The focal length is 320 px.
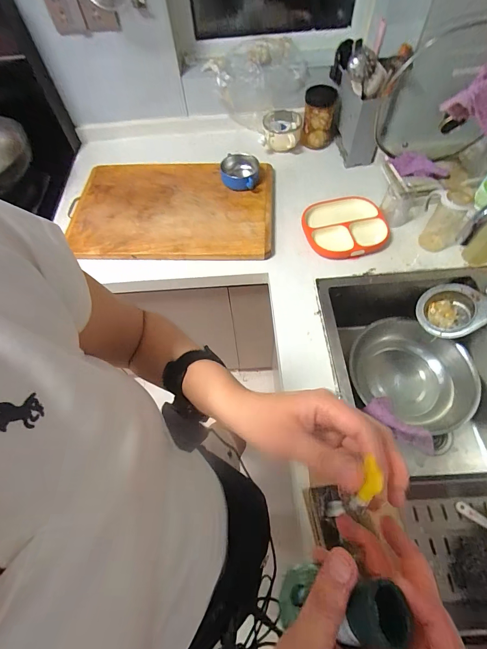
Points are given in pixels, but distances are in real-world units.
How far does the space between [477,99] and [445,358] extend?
555mm

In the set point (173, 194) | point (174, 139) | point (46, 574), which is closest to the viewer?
point (46, 574)

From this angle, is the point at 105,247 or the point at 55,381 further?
the point at 105,247

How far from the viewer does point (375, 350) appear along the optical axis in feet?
2.841

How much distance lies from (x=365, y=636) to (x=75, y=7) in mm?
1215

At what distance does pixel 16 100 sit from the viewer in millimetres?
939

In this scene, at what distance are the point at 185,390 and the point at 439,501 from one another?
548mm

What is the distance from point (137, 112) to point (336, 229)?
2.709 feet

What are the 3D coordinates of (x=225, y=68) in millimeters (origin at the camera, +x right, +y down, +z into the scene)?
(-53, -770, 964)

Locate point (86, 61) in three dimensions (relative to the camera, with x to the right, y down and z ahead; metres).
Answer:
(-0.455, -0.762, 0.929)

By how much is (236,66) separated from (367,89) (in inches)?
16.17

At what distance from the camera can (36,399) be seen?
0.645ft

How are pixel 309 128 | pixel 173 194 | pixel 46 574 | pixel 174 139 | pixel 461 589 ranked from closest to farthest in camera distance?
pixel 46 574
pixel 461 589
pixel 173 194
pixel 309 128
pixel 174 139

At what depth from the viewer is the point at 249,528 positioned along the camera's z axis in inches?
20.29

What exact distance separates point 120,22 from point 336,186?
2.368 ft

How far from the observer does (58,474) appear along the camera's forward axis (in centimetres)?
19.9

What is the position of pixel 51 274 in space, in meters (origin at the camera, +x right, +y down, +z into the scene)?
(-0.138, -0.036, 0.229)

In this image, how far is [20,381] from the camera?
0.189 metres

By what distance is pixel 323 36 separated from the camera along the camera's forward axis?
1025mm

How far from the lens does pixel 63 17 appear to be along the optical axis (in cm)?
81.4

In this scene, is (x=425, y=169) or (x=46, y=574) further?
(x=425, y=169)

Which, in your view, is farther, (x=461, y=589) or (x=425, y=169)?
(x=425, y=169)

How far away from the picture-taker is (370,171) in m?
0.973
